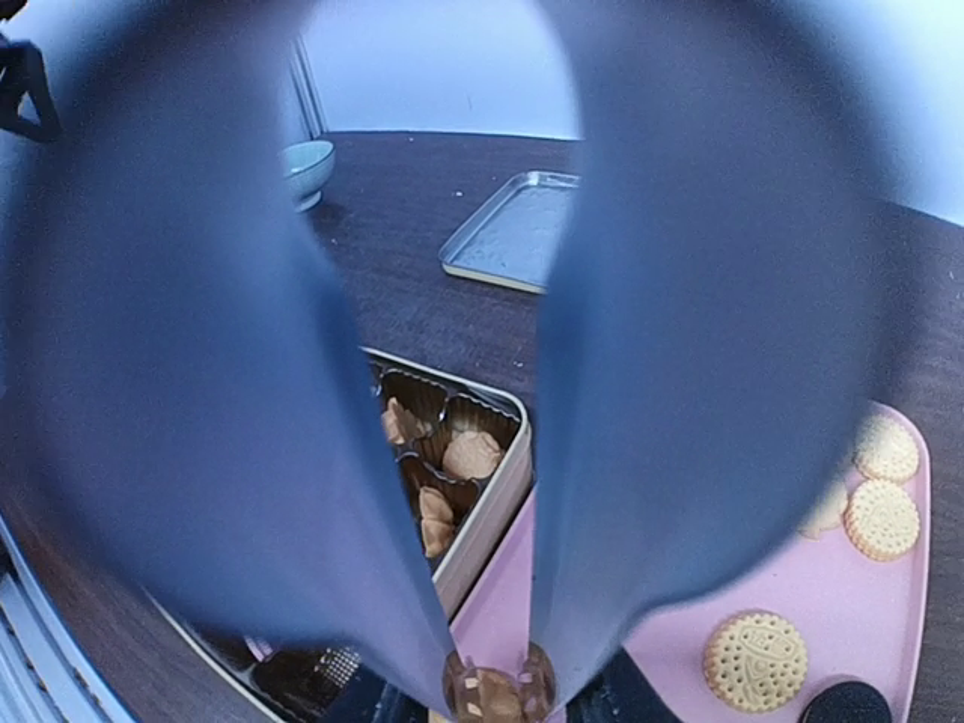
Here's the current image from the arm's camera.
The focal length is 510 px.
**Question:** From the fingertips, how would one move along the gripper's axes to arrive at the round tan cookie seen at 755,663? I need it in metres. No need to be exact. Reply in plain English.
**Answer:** Go 0.12 m right, 0.11 m down and 0.05 m forward.

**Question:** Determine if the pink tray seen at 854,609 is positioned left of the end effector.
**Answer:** No

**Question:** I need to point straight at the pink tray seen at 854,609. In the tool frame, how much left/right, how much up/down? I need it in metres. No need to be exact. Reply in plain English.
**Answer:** The alignment correction needed for the pink tray seen at 854,609 in the tool frame is 0.18 m right and 0.10 m down.

